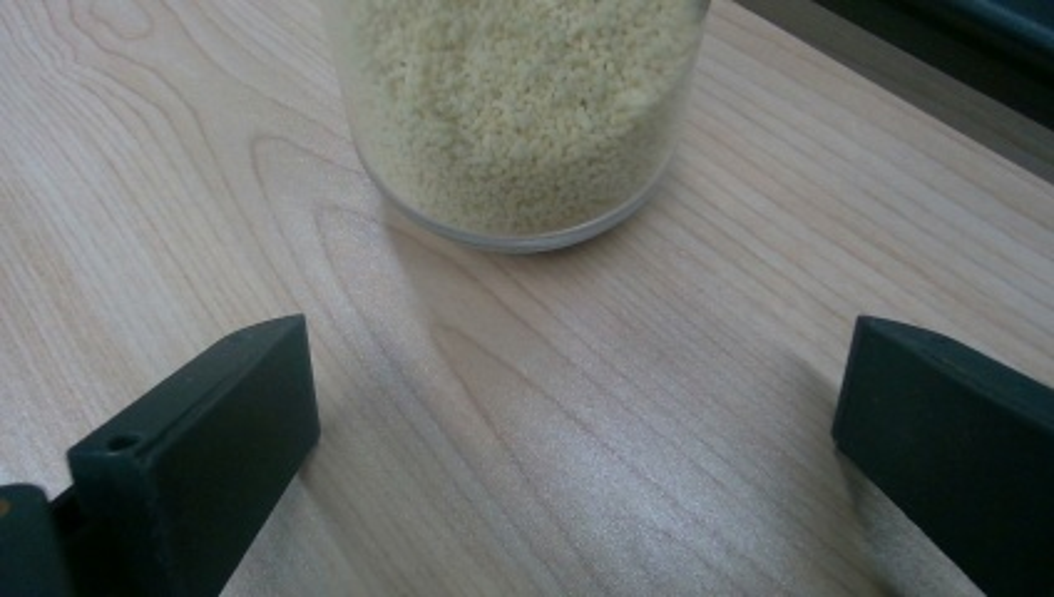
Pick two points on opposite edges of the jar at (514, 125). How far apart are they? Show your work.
Real size ≈ 6.4 cm
Opposite edges: (351, 125), (679, 125)
Size in pixels = 679 - 351 = 328 px
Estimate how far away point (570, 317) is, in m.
0.116
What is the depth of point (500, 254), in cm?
12.3
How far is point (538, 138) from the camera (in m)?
0.092
